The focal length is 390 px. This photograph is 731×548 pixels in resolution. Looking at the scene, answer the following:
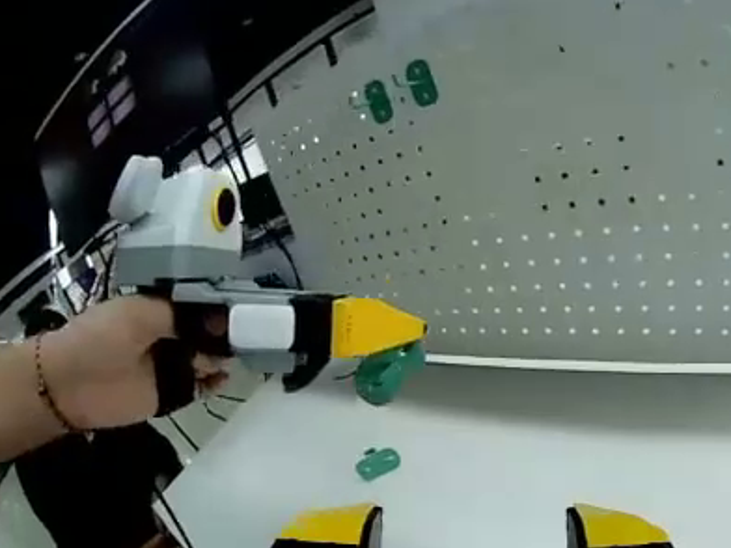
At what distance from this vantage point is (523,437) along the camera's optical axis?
31.5cm

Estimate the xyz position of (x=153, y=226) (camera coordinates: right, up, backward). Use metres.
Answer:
(-0.116, 0.028, -0.190)

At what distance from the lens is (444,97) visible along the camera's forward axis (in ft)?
1.045

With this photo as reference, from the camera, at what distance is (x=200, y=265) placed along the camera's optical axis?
0.668ft

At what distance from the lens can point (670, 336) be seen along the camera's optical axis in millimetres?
274

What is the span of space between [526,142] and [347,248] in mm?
262

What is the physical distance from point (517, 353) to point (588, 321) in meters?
0.097

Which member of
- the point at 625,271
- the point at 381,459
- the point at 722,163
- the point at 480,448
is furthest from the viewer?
the point at 381,459

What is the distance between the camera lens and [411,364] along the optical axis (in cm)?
20.3

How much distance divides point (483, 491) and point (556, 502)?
6.5 centimetres

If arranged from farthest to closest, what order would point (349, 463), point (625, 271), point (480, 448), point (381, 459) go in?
1. point (349, 463)
2. point (381, 459)
3. point (480, 448)
4. point (625, 271)

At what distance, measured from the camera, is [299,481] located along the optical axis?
15.51 inches

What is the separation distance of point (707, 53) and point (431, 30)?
0.222m

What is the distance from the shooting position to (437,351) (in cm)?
48.3

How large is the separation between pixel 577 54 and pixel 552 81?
0.030m

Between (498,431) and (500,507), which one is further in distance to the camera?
(498,431)

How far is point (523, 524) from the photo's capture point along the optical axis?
0.767 ft

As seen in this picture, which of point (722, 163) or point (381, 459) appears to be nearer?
point (722, 163)

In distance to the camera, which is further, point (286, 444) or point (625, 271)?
point (286, 444)

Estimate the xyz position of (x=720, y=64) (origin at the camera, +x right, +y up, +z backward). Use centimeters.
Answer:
(22.5, 16.2, -16.0)

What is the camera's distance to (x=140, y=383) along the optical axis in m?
0.195

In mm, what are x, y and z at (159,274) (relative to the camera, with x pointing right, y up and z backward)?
(-109, 3, -186)

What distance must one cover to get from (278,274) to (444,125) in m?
2.427
